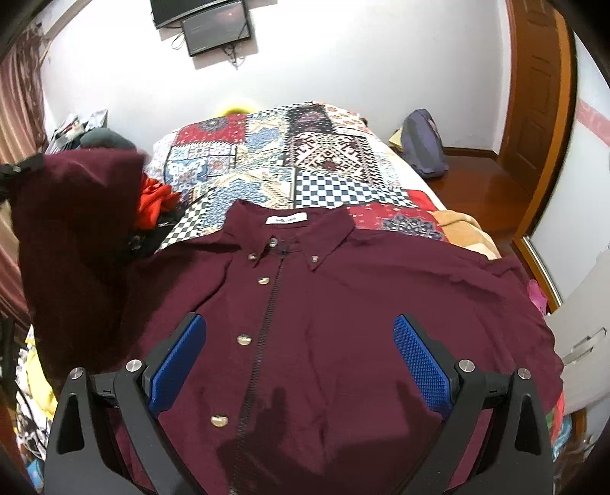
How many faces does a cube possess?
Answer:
A cube possesses six faces.
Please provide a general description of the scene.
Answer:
The scene shows a bedroom in which a garment is spread out in front of a bed with a colourful patterned cover. Two black gripper fingers with blue pads extend into the foreground. A wooden door, pale walls and various cloth items are visible in the background.
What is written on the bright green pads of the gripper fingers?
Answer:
The pads are blue, not green, and no writing is visible on them.
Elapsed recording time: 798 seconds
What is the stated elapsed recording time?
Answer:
798 seconds
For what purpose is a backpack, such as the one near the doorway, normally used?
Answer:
A backpack is normally used to carry personal belongings on one's back.
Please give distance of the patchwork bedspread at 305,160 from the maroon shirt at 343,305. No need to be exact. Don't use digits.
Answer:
Forty-one centimetres.
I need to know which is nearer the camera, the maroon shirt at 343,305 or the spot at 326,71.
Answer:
The maroon shirt at 343,305.
